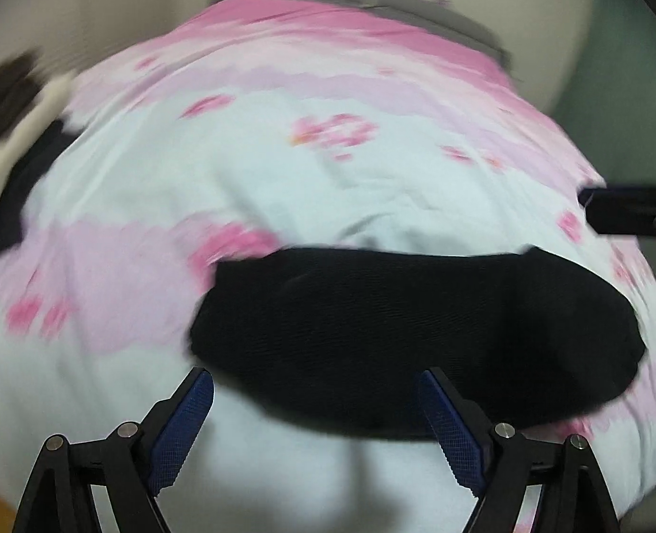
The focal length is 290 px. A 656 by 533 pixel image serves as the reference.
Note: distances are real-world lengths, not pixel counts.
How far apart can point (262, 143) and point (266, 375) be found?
0.241 meters

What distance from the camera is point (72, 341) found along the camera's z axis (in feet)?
0.494

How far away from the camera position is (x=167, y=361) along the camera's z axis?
167 mm

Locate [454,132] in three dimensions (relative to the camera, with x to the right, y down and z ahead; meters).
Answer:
(0.195, -0.210, 0.387)

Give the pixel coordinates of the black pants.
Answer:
[414,331]

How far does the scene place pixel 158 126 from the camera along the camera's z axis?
0.305m

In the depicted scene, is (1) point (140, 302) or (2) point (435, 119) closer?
(1) point (140, 302)

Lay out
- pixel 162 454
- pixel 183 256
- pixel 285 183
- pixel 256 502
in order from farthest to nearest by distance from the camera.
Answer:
pixel 285 183 > pixel 183 256 > pixel 256 502 > pixel 162 454

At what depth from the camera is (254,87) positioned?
0.383m

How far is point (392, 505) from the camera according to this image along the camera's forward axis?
5.18 inches

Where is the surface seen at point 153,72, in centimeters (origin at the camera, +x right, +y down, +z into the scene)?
(-34.5, -40.7, 41.8)

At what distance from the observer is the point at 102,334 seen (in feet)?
0.544

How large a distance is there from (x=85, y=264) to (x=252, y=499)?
0.786ft

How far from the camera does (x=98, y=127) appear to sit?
1.017 feet

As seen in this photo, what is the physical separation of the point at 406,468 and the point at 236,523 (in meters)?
0.111

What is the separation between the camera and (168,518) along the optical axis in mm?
103

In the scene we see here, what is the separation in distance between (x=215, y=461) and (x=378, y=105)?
454mm

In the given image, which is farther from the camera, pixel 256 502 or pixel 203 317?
pixel 203 317
